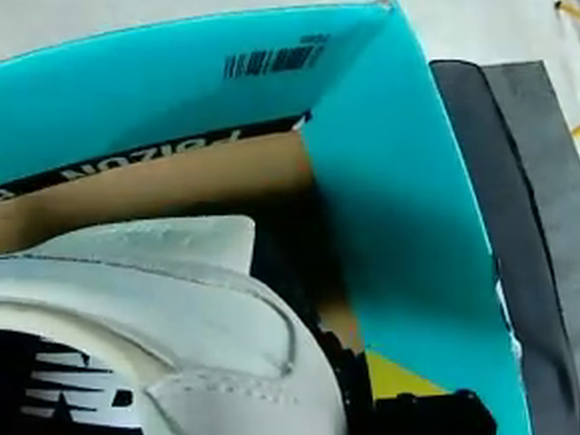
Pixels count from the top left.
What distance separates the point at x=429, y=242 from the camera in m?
~0.169 m
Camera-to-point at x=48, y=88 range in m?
~0.135 m
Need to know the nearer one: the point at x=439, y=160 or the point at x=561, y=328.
the point at x=439, y=160
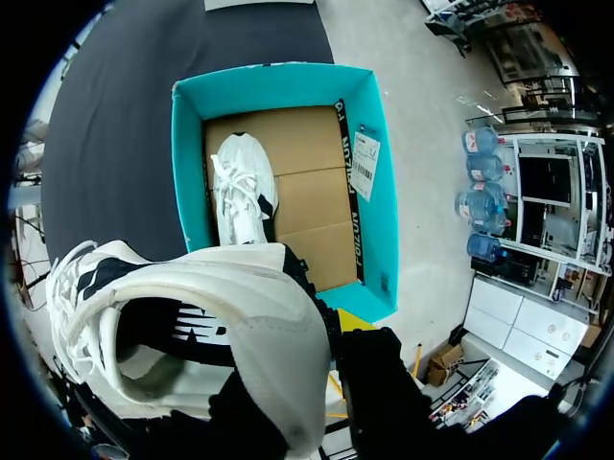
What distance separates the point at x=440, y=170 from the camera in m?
~1.498 m
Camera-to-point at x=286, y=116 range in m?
~0.339 m
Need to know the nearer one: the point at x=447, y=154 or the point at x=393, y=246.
the point at x=393, y=246
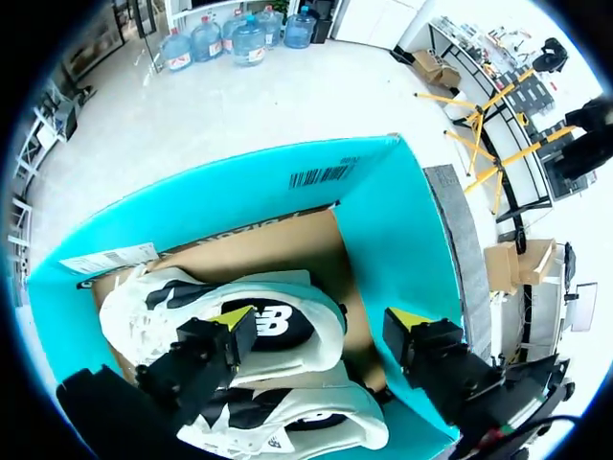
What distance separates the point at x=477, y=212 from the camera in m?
~1.402 m
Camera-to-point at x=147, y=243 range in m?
~0.121 m
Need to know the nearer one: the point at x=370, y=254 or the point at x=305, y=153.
the point at x=305, y=153
